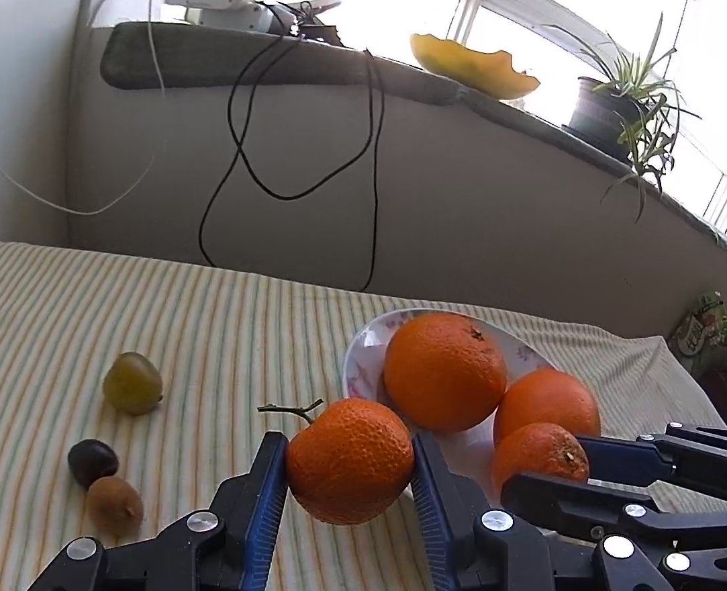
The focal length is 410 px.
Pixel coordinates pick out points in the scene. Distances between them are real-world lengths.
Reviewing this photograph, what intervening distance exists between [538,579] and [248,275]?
0.304 m

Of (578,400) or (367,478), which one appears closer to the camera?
(367,478)

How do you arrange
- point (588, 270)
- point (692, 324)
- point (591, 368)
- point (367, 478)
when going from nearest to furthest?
point (367, 478) → point (591, 368) → point (588, 270) → point (692, 324)

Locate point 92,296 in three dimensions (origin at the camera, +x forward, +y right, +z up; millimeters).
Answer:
(254, -196, 4)

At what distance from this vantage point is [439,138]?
480mm

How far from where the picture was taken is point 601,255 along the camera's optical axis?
614 mm

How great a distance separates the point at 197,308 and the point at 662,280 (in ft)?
2.672

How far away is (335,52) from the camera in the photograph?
1.342 ft

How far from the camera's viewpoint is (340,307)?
32.8cm

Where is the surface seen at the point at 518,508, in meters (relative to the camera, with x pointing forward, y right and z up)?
(0.119, 0.053, -0.070)

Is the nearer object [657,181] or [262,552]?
[262,552]

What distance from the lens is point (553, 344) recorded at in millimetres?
378

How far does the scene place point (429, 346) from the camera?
22.2cm

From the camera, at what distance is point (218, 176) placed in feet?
1.510

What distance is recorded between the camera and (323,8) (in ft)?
2.088

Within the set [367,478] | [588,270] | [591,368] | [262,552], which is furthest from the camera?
[588,270]

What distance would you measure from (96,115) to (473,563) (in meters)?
0.541

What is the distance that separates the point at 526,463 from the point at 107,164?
524 millimetres

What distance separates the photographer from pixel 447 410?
0.212 m

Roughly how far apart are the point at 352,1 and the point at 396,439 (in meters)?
1.259

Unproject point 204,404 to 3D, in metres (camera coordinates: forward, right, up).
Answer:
(0.214, -0.089, -0.060)

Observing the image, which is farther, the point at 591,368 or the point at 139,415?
the point at 591,368

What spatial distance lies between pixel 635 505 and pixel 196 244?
523mm
